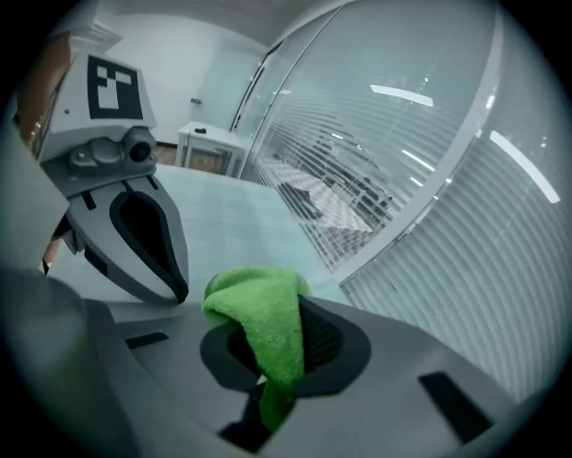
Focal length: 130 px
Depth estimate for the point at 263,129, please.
~89.2 cm.
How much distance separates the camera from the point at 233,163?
~122.3 cm.
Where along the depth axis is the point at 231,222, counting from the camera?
~31.8 cm.
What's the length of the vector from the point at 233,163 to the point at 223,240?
~124.2 cm.
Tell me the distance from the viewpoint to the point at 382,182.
~28.3 cm.
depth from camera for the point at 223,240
~26.9 cm.
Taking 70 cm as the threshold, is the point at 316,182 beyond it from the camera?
No.
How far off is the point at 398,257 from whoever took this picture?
~25.1 cm.
